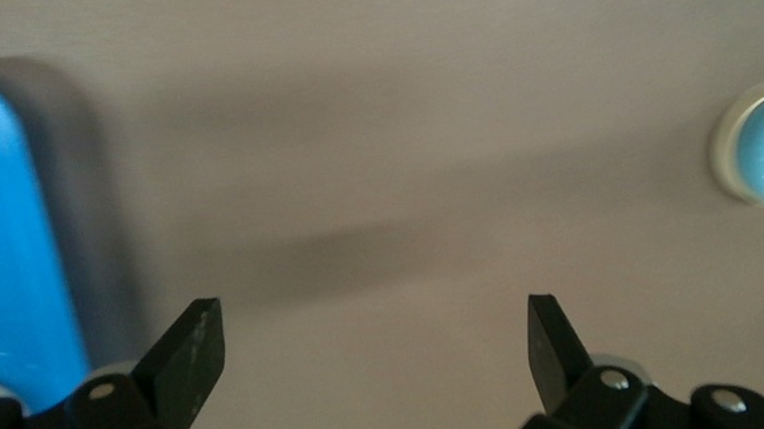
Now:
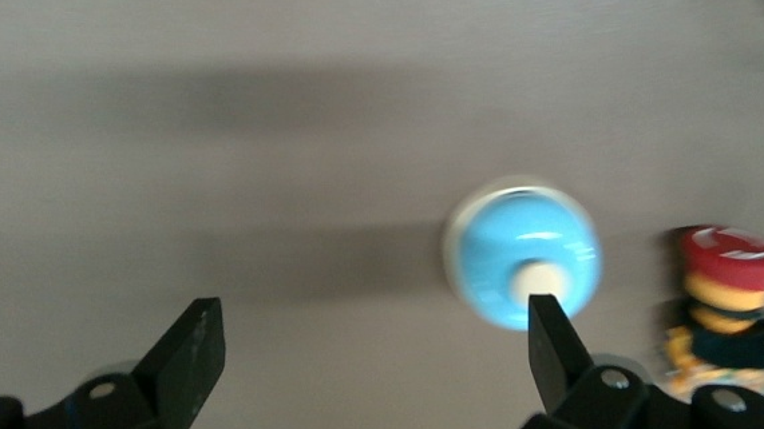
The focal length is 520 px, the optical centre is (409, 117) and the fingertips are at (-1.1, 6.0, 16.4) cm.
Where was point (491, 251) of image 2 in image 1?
out of view
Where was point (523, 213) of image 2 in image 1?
out of view
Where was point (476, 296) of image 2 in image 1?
out of view
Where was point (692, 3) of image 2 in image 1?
out of view
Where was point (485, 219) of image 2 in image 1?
[763, 121]
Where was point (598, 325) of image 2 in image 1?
out of view
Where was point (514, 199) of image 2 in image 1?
out of view
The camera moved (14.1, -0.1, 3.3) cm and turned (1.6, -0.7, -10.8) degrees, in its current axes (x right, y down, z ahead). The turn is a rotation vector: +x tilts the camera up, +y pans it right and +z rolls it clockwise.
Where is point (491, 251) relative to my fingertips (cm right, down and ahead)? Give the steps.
Same point in image 1: out of view, so can't triangulate
Depth by eye ≈ 20.9 cm
Right of the camera = (x - centre x) × depth / focal length = (491 - 409) × 20.9 / 520 = 3.3 cm
Down from the camera = (y - centre y) × depth / focal length = (251 - 117) × 20.9 / 520 = 5.4 cm
Offset = (right, down, depth) - fingertips = (3.3, 5.4, 20.9) - (-1.1, 6.0, 16.4) = (4.4, -0.6, 4.5) cm
Between the fingers? no
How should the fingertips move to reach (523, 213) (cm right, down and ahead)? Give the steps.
Same point in image 1: out of view, so can't triangulate
Depth by eye ≈ 21.1 cm
Right of the camera = (x - centre x) × depth / focal length = (523 - 409) × 21.1 / 520 = 4.6 cm
Down from the camera = (y - centre y) × depth / focal length = (213 - 117) × 21.1 / 520 = 3.9 cm
Offset = (right, down, depth) - fingertips = (4.6, 3.9, 21.1) - (-1.1, 6.0, 16.4) = (5.7, -2.1, 4.7) cm
Between the fingers? no
